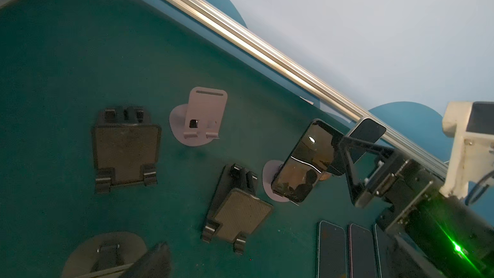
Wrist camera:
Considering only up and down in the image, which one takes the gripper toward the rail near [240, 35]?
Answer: up
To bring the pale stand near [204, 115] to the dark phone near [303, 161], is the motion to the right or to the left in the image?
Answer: right
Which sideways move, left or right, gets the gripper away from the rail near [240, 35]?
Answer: right
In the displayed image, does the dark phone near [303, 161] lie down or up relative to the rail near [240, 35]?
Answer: down
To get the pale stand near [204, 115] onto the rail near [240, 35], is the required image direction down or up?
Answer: up
